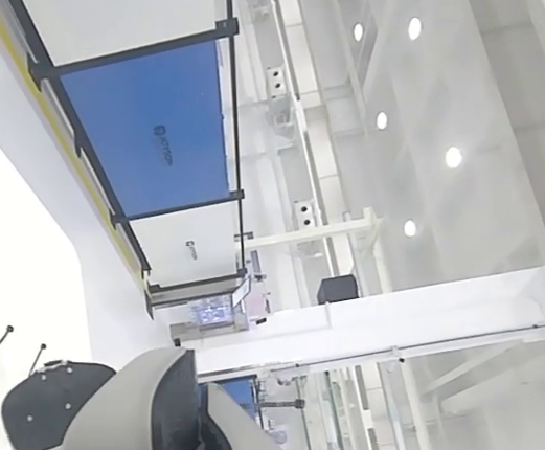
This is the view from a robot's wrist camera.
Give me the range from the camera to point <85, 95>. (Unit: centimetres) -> About 238.1cm from the camera.
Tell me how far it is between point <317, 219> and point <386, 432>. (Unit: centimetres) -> Looks like 252.3cm.
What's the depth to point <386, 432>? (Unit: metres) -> Close to 5.163m.
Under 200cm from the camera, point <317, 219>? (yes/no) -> No.
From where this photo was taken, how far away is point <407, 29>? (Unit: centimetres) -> I'd estimate 514.2cm.
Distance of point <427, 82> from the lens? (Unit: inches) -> I'd say 191.3in.
